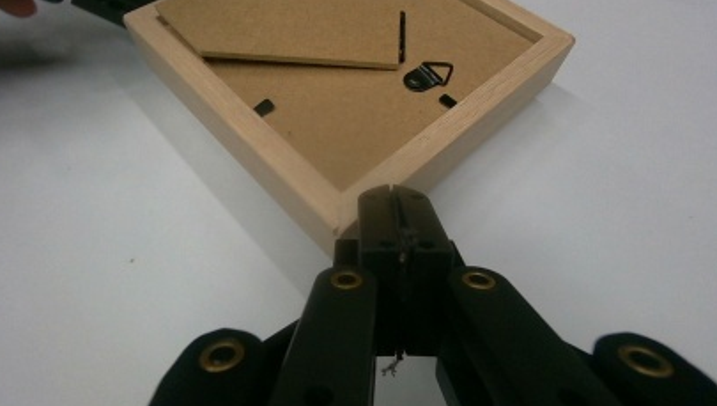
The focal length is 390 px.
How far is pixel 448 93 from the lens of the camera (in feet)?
0.43

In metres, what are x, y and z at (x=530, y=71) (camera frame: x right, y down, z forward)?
(0.060, -0.046, 0.134)

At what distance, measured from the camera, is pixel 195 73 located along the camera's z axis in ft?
0.37

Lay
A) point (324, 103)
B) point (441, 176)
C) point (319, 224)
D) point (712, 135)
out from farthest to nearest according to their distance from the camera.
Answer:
point (712, 135)
point (441, 176)
point (324, 103)
point (319, 224)

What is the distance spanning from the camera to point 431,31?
14.8 cm

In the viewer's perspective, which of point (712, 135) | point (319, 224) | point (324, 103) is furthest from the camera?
point (712, 135)

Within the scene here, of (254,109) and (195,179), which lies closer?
(254,109)

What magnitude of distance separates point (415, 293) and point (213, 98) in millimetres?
75

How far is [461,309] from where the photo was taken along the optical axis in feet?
0.21

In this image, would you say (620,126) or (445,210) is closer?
(445,210)

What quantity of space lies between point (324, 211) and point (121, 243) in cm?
8.2

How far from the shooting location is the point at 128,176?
14.1 cm

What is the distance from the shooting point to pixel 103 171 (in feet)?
0.46

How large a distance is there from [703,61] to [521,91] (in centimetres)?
12.3

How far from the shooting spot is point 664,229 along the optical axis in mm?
139

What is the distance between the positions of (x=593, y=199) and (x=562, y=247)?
1.04 inches

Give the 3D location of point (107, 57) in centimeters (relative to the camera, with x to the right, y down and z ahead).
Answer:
(-11.5, -6.6, 17.3)

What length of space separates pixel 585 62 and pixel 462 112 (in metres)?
0.10

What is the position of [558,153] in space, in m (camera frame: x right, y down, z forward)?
(0.080, -0.020, 0.155)

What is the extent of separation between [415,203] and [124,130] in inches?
5.03

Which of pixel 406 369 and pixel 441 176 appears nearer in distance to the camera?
pixel 406 369

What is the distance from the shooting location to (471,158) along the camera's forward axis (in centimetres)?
15.2

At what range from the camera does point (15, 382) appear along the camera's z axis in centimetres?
10.5
